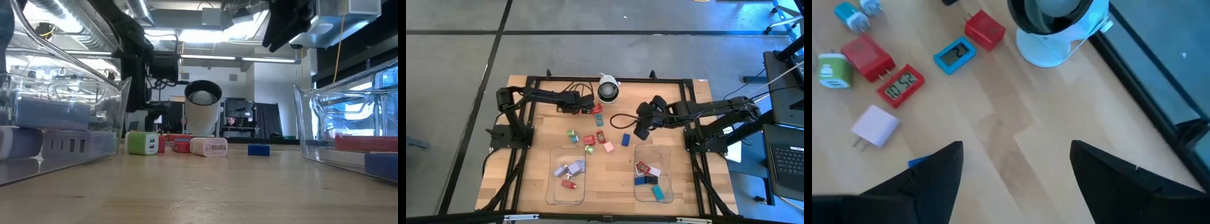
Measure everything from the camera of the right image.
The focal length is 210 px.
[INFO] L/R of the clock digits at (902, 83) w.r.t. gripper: left
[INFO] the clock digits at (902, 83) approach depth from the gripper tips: 21.6 cm
